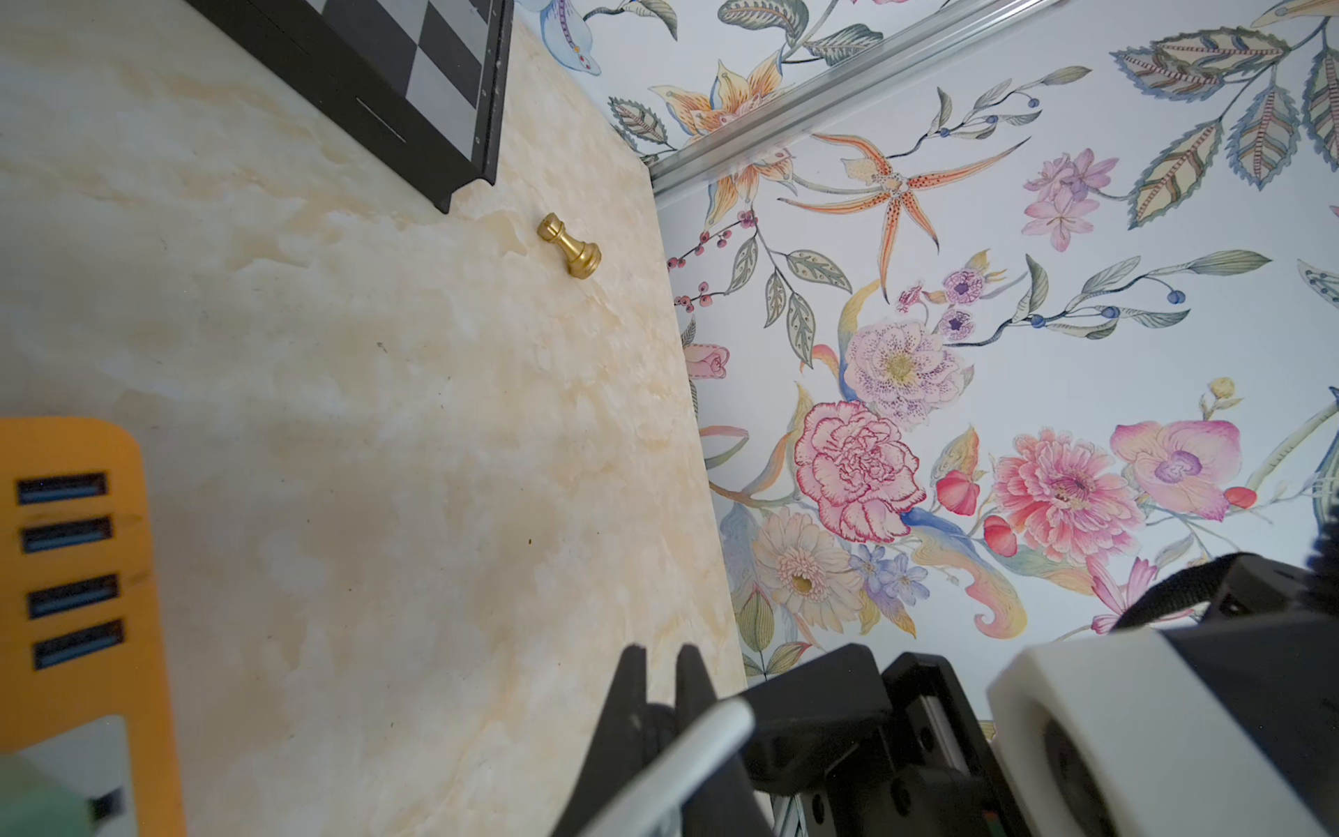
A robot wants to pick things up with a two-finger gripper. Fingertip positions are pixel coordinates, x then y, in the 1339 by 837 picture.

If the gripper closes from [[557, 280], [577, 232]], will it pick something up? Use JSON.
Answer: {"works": true}

